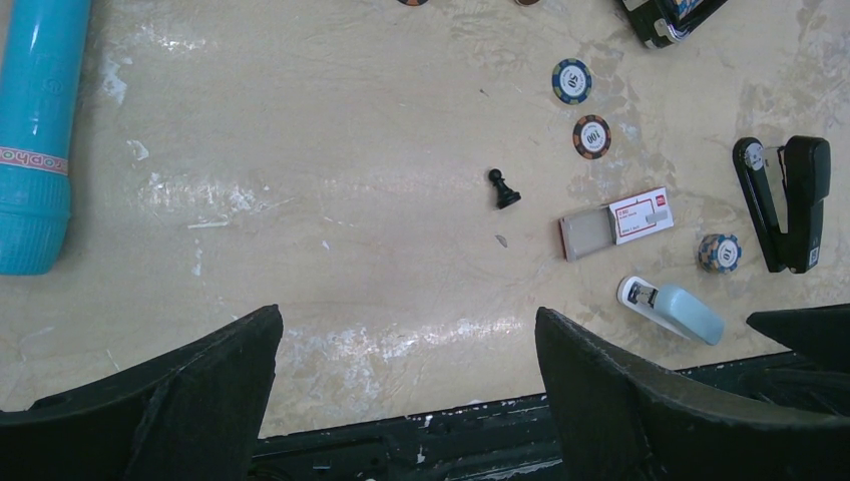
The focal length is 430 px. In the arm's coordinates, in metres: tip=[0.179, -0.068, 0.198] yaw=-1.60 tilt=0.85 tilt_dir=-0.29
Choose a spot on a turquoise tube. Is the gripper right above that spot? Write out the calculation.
Turquoise tube: at (48, 24)
Spot straight below the gripper: (346, 268)
Gap right in the image ~ -0.172 m
Gap up in the image ~ 0.144 m
Image right, in the arm's axes = (cos(yaw), sin(yaw)) = (cos(-1.60), sin(-1.60)) = (-0.029, -1.000)
Image up, in the arm's axes = (-sin(yaw), cos(yaw)) = (1.000, -0.029)
Move = gap right * image right + gap up * image up = -0.172 * (-0.029, -1.000) + 0.144 * (1.000, -0.029) = (0.149, 0.168) m
New position = tip + move = (0.179, -0.068) + (0.149, 0.168) = (0.328, 0.100) m
Distance to move = sqrt(0.149**2 + 0.168**2) = 0.225 m
Lined up (within 0.02 m)? 0.225 >= 0.02, so no
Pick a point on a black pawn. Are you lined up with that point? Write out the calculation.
Black pawn: at (508, 195)
Spot straight below the gripper: (346, 268)
Gap right in the image ~ 0.129 m
Gap up in the image ~ 0.058 m
Image right, in the arm's axes = (cos(yaw), sin(yaw)) = (cos(-1.60), sin(-1.60)) = (-0.029, -1.000)
Image up, in the arm's axes = (-sin(yaw), cos(yaw)) = (1.000, -0.029)
Move = gap right * image right + gap up * image up = 0.129 * (-0.029, -1.000) + 0.058 * (1.000, -0.029) = (0.054, -0.131) m
New position = tip + move = (0.179, -0.068) + (0.054, -0.131) = (0.233, -0.199) m
Distance to move = sqrt(0.054**2 + (-0.131)**2) = 0.142 m
Lined up (within 0.02 m)? 0.142 >= 0.02, so no
